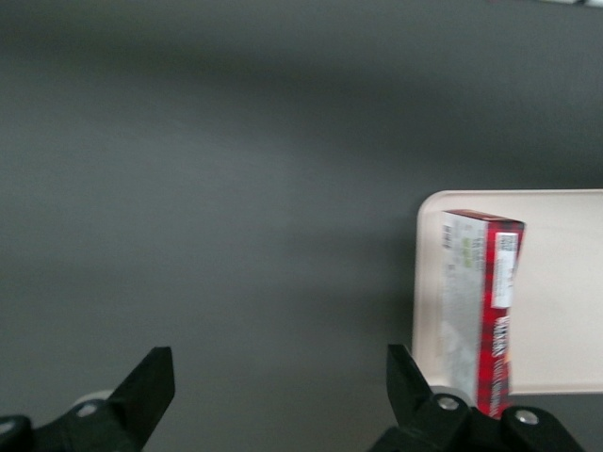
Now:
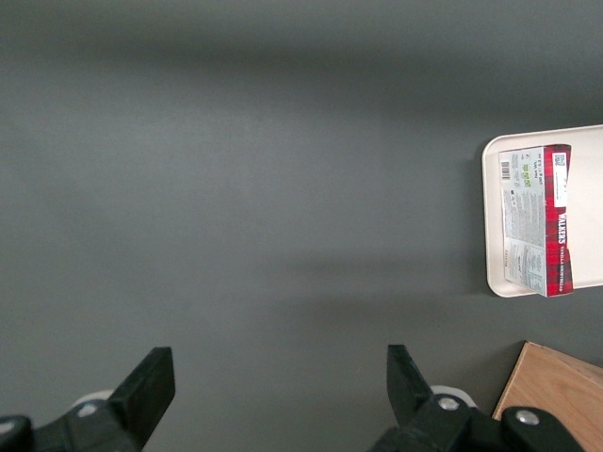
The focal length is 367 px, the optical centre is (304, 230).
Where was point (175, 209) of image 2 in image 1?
[9, 243]
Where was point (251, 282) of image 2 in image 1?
[104, 343]
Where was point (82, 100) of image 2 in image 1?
out of view
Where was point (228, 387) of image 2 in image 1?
out of view
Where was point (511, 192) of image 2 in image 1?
[450, 267]
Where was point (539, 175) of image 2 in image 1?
[479, 258]
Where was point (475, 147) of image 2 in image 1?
[412, 201]
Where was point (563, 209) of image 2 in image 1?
[505, 311]
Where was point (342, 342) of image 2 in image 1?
[217, 429]
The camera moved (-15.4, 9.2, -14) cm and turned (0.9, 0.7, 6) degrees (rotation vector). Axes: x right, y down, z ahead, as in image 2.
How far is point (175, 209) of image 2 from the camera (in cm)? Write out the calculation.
Match in image 1: (9, 243)
Lens distortion: small
Without the rotation = (9, 243) rotated by (-0.9, -0.7, -6) degrees = (4, 280)
Shift in x = 4 − 175 = -171 px
Pixels from centre = 4 − 304 = -300 px
Depth = (focal length × move right − pixels from centre × move ahead) / shift = (367 × (-15.4) − (-300) × (-14)) / (-171) = (-5651.8 − 4200) / (-171) = -9851.8 / (-171) = 57.6 cm
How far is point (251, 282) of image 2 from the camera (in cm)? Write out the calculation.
Match in image 1: (104, 343)
Lens distortion: small
Without the rotation = (104, 343) rotated by (-0.9, -0.7, -6) degrees = (110, 371)
Shift in x = 110 − 251 = -141 px
Pixels from centre = 110 − 304 = -194 px
Depth = (focal length × move right − pixels from centre × move ahead) / shift = (367 × (-15.4) − (-194) × (-14)) / (-141) = (-5651.8 − 2716) / (-141) = -8367.8 / (-141) = 59.3 cm
